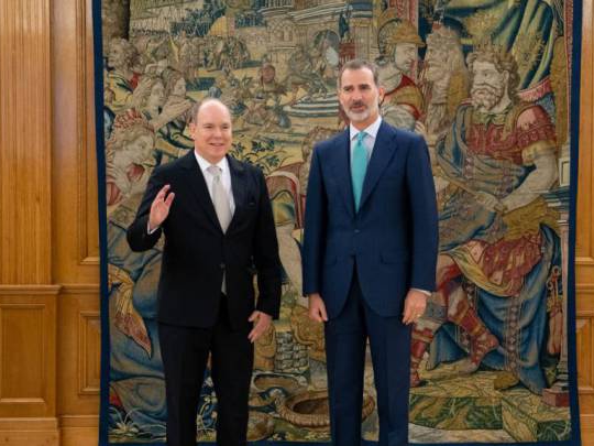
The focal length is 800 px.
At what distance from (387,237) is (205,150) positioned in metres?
0.75

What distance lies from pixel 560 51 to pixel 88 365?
2.79 m

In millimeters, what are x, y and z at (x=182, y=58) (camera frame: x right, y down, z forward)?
(-562, -803, 3971)

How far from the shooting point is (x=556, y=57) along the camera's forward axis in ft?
12.7

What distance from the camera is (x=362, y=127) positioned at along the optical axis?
2971 millimetres

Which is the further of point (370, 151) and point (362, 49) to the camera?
point (362, 49)

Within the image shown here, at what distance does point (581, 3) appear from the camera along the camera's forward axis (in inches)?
152

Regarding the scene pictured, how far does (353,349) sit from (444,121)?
1.50 metres

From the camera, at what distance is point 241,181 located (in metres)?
3.05

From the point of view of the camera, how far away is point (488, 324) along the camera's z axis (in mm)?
3932

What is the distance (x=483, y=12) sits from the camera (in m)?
3.91

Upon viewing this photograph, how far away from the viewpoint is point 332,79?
3.95 meters

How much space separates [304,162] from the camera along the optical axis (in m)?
3.98

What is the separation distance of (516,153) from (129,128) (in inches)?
74.8

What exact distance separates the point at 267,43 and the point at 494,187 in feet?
4.33

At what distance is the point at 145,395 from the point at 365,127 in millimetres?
1873

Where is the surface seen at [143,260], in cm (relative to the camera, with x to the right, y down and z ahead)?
(-75, 18, 400)

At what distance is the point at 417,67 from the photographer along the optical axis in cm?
393

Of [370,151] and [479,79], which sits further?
[479,79]

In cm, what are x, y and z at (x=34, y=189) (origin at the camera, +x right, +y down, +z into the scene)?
(-126, -16, 394)

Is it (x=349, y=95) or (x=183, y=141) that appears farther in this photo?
(x=183, y=141)
